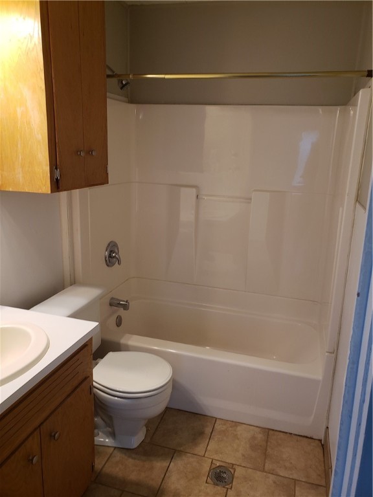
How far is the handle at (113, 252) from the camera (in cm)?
250.7
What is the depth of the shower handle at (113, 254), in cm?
250.7
